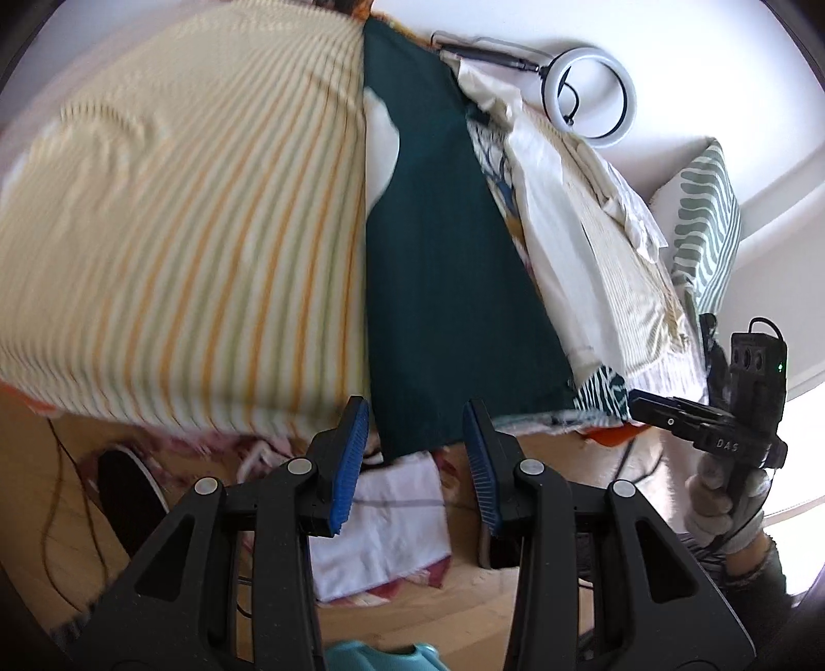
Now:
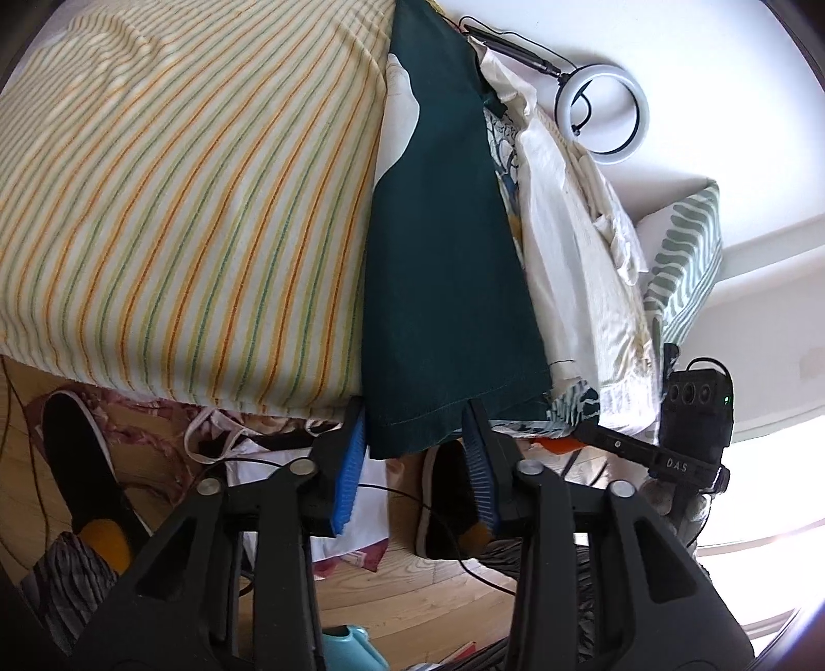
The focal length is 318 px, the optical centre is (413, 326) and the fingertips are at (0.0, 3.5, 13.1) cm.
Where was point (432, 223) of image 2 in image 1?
[427, 240]
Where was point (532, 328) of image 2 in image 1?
[544, 322]
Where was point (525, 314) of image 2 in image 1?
[534, 310]
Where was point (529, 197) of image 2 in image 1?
[526, 197]
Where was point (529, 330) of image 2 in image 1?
[541, 324]
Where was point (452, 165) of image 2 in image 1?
[440, 182]
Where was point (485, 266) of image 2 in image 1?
[486, 272]
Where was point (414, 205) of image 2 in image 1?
[406, 227]
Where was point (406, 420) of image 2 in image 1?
[419, 424]
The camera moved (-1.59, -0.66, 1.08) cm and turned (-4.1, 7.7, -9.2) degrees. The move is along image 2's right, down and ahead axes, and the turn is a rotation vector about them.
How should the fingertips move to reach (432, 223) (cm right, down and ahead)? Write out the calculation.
Same point in image 1: (427, 240)
Lens distortion: small
Corrected for the turn = (427, 240) rotated by (4.1, -7.7, 9.2) degrees = (400, 215)
Parallax in x = 400 - 432 = -32 px
Pixels from centre = 400 - 413 = -13 px
Depth = (focal length · move right - pixels from centre · move ahead) / parallax = (318 · (-1.59) - (-13) · 1.08) / (-32) = (-505.62 - (-14.04)) / (-32) = -491.58 / (-32) = 15.4 cm
Right of the camera ≈ 1.0 cm
Down from the camera ≈ -5.2 cm
From the fingertips = (right, down, depth) - fingertips = (1.0, -5.2, 15.4) - (0.0, 3.5, 13.1) = (1.0, -8.7, 2.3) cm
If I closed now, would that point be between the fingertips? no
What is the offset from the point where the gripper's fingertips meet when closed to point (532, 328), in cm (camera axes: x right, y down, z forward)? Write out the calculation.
Same point in image 1: (544, 322)
Lens distortion: small
Corrected for the turn = (544, 322) rotated by (4.1, -7.7, 9.2) degrees = (497, 317)
Parallax in x = 497 - 532 = -35 px
Pixels from centre = 497 - 413 = 84 px
Depth = (focal length · move right - pixels from centre · move ahead) / parallax = (318 · (-1.59) - 84 · 1.08) / (-35) = (-505.62 - 90.72) / (-35) = -596.34 / (-35) = 17.0 cm
Right of the camera ≈ 6.7 cm
Down from the camera ≈ 0.1 cm
From the fingertips = (right, down, depth) - fingertips = (6.7, 0.1, 17.0) - (0.0, 3.5, 13.1) = (6.7, -3.4, 3.9) cm
If I closed now, would that point be between the fingertips? no
